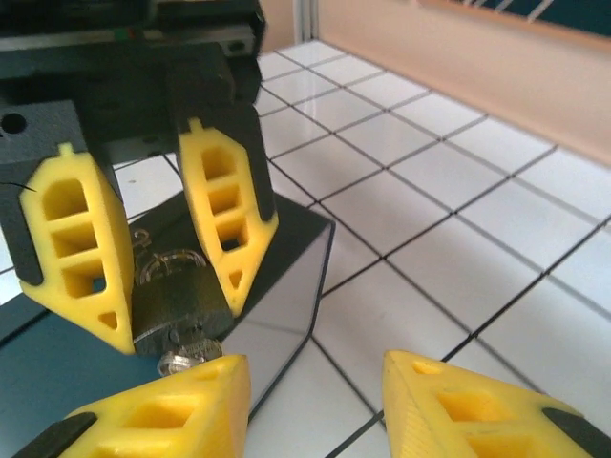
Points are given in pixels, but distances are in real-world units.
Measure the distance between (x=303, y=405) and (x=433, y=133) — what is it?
38.6 cm

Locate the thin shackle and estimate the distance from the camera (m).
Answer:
(177,260), 0.147 m

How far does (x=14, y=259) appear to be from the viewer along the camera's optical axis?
0.333 feet

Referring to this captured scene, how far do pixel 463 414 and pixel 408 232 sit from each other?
1.010 feet

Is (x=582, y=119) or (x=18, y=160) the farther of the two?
(x=582, y=119)

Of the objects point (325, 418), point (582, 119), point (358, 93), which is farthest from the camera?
point (358, 93)

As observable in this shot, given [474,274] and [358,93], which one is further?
[358,93]

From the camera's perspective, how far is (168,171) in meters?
0.454

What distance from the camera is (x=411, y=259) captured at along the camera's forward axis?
0.345 meters

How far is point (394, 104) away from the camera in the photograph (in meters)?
0.555

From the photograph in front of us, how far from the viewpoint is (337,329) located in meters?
0.296

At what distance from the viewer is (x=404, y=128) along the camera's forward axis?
508 mm

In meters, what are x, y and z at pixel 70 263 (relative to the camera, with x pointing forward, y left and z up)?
(0.107, 0.067, -0.009)

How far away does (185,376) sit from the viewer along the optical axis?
0.078 metres

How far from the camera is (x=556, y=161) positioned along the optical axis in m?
0.444

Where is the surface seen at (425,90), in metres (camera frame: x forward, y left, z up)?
(0.586, -0.188, 0.223)

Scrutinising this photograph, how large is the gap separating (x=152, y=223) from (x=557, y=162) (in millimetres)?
466

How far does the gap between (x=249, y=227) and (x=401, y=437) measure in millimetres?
75
